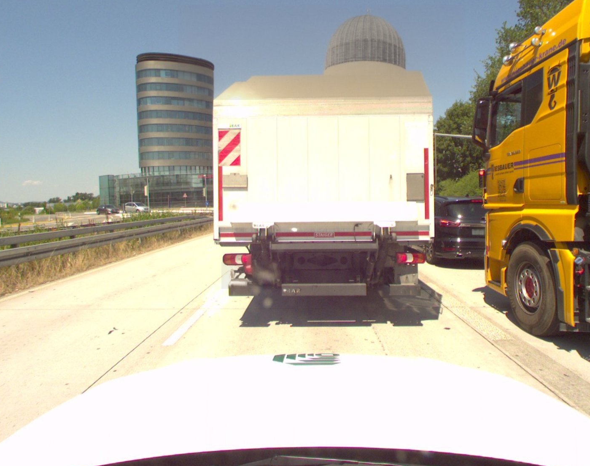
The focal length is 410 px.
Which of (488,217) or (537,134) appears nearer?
(537,134)

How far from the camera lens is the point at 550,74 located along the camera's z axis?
419cm

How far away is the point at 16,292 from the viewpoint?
7300mm

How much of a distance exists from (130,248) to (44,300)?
6.11 meters

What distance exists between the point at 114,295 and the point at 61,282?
2.01 metres

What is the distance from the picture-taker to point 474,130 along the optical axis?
18.1 ft

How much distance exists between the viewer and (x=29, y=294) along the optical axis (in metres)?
7.16

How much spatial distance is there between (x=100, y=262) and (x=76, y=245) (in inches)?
27.8

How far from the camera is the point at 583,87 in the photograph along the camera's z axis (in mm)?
3842

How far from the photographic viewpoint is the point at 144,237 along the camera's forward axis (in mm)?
14651

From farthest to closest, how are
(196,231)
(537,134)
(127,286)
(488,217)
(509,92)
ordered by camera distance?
1. (196,231)
2. (127,286)
3. (488,217)
4. (509,92)
5. (537,134)

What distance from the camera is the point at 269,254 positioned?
7220mm

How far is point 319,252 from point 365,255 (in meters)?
1.85

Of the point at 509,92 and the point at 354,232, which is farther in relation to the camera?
the point at 509,92

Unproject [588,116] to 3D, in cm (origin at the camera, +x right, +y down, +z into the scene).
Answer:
(286, -113, 387)

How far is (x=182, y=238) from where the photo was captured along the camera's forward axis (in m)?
16.6

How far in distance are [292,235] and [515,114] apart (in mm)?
3190

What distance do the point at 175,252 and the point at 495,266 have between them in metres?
9.51

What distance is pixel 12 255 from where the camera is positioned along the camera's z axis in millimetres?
7963

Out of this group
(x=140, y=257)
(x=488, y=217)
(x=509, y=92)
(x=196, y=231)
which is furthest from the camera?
(x=196, y=231)

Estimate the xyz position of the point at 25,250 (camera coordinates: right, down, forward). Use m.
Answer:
(-5.36, 0.31, 8.28)

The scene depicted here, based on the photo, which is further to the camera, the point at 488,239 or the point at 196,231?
the point at 196,231

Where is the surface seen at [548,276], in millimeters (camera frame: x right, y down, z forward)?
(2673, 433, 4331)
